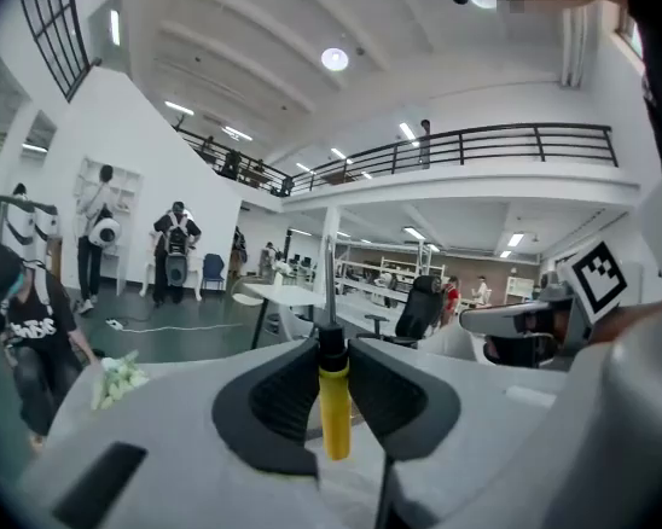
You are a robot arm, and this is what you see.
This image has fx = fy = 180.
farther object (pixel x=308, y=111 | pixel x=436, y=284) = pixel x=308, y=111
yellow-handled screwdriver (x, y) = x=332, y=399
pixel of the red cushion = not in frame
